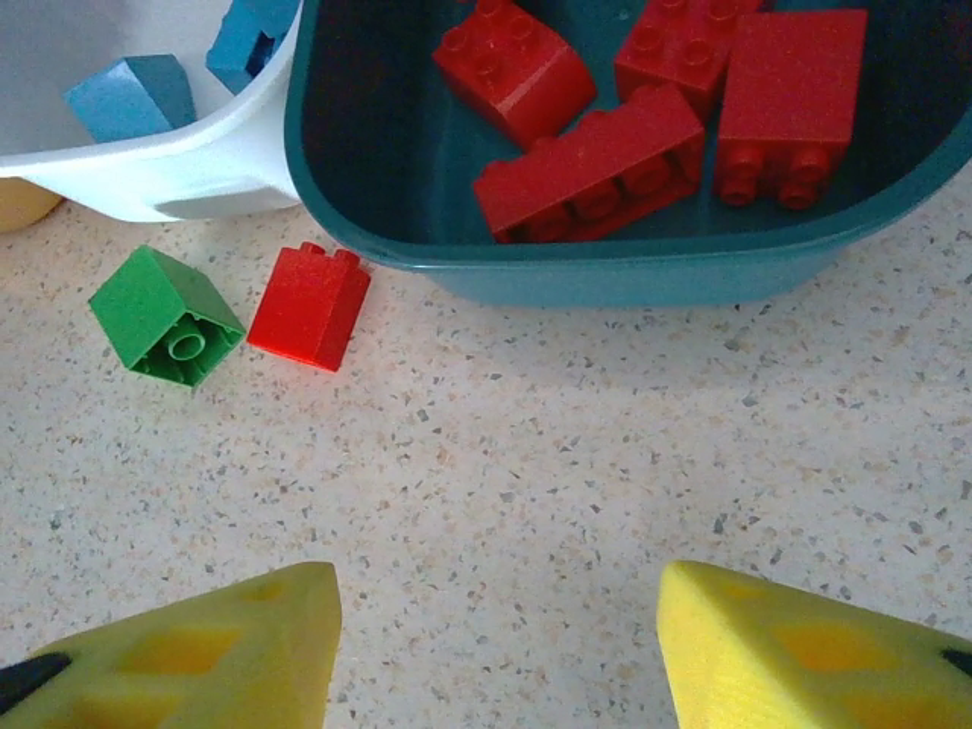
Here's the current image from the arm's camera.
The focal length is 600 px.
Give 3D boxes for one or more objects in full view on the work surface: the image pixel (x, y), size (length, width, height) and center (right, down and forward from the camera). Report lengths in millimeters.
1. green toy brick: [163, 318], [36, 36, 32], [-119, -18, 226] mm

